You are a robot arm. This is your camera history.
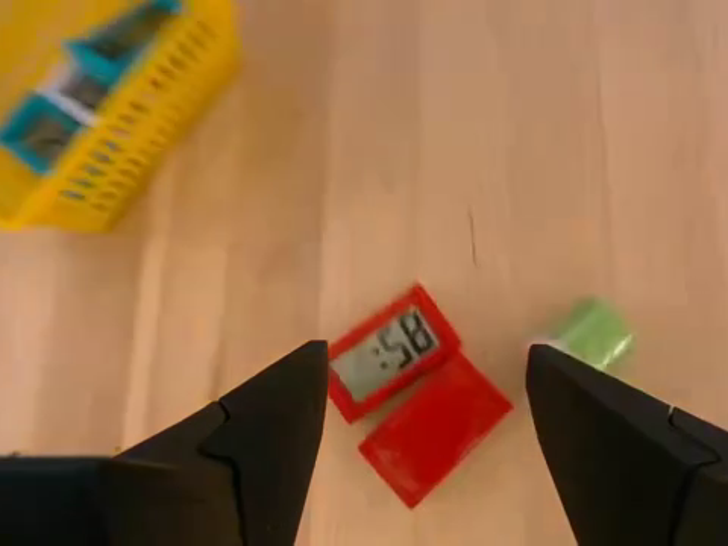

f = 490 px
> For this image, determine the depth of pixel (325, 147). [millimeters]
Approx. 254 mm.
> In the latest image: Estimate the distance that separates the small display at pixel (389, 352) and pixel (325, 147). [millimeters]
Approx. 111 mm.
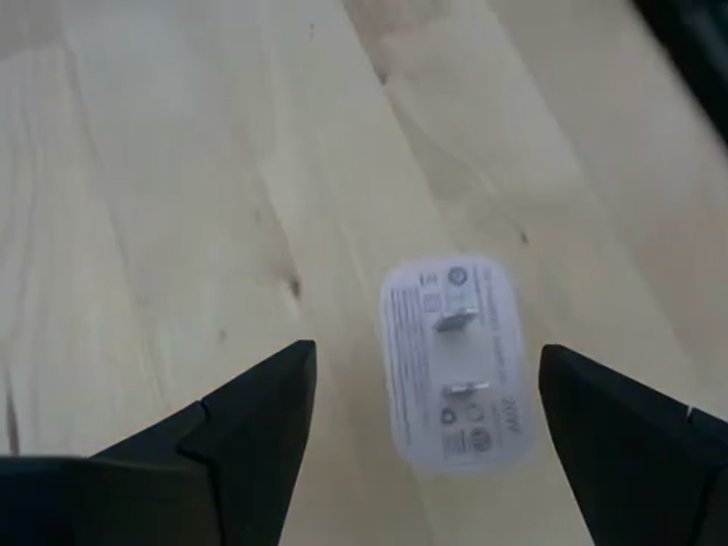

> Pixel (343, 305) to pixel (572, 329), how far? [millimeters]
Approx. 68 mm.
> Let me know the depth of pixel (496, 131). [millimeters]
Approx. 160 mm.
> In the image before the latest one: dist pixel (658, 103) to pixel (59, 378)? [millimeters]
Approx. 328 mm.
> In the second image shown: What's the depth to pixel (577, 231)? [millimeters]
Approx. 150 mm.
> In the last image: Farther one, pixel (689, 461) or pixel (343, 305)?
Pixel (343, 305).
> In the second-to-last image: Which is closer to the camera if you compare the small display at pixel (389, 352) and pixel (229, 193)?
The small display at pixel (389, 352).
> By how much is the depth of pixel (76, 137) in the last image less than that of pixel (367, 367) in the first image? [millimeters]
51 mm.
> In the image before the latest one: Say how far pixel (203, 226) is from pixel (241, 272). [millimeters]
Approx. 32 mm.
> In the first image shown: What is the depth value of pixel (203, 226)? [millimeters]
Approx. 254 mm.
